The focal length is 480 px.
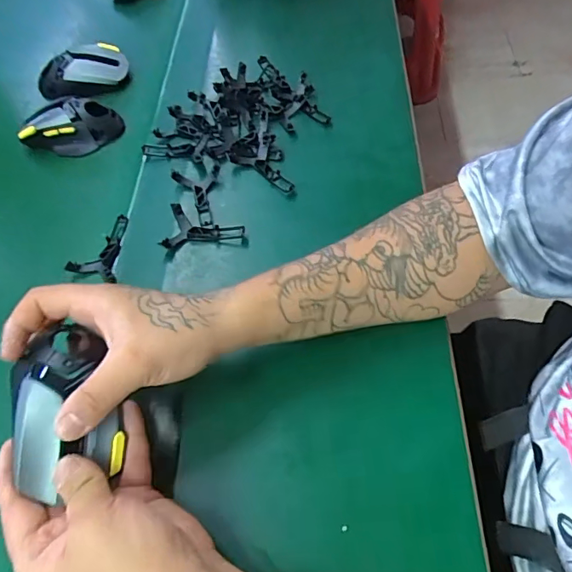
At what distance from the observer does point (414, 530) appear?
1.083 ft

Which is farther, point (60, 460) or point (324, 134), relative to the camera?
point (324, 134)

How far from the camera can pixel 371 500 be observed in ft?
1.11

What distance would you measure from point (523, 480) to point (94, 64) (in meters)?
0.63

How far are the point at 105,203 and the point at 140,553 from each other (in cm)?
55.6

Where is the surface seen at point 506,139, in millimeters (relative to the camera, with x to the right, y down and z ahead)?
(708, -473, 1550)

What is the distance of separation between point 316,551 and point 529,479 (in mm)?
177

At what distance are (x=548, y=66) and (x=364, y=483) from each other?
174.3 cm

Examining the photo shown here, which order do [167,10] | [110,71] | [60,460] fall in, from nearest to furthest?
[60,460]
[110,71]
[167,10]

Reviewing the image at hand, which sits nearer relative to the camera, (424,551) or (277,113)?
(424,551)

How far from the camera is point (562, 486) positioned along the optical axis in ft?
1.06

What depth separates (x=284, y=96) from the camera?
556 mm

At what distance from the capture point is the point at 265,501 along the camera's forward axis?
1.095ft

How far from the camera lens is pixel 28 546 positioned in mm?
266

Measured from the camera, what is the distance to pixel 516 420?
0.39m

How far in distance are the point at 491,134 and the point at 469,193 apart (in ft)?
4.39

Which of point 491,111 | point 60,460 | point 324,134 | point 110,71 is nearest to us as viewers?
point 60,460

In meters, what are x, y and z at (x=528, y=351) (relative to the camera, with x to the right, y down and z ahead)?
(0.271, 0.074, 0.538)

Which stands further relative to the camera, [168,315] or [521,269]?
[521,269]

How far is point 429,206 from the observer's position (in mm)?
375

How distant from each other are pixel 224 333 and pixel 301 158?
0.857 ft

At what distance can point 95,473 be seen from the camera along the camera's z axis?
28.7 centimetres

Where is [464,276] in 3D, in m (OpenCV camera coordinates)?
(0.136, -0.007, 0.368)
